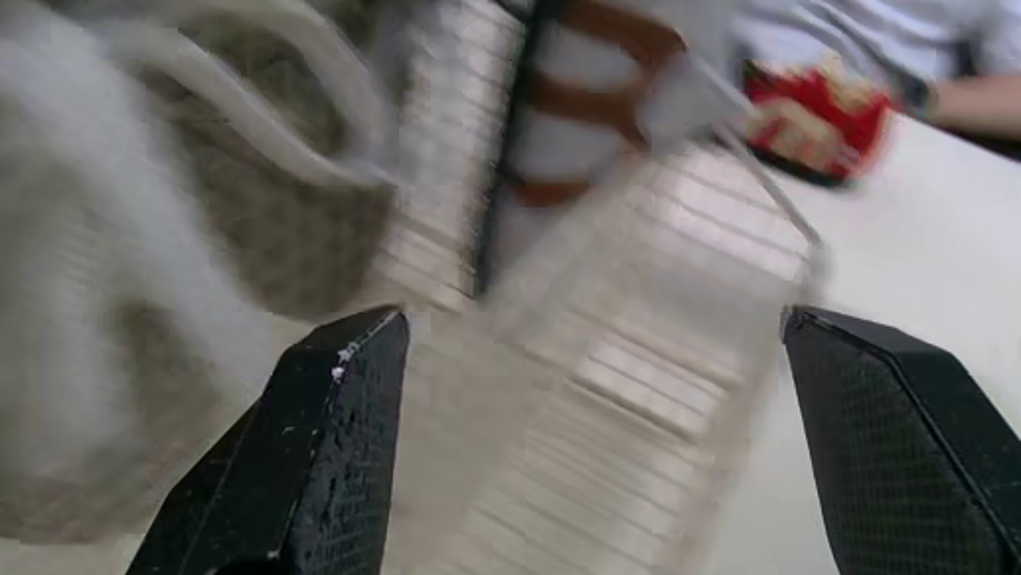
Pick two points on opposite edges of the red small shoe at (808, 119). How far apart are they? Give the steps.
Physical size ≈ 9.0 cm
Endpoints: (786, 170), (834, 59)
Size in pixels = √((834 − 786)² + (170 − 59)²) = 121 px
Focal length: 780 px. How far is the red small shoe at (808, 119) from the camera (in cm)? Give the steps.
Depth = focal length × physical size / size in pixels = 780 × 9.0 / 121 = 58.0 cm
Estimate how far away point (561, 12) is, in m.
0.189
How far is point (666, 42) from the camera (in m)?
0.191
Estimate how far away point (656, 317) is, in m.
0.411
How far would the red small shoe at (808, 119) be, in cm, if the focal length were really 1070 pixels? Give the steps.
Depth = focal length × physical size / size in pixels = 1070 × 9.0 / 121 = 79.6 cm
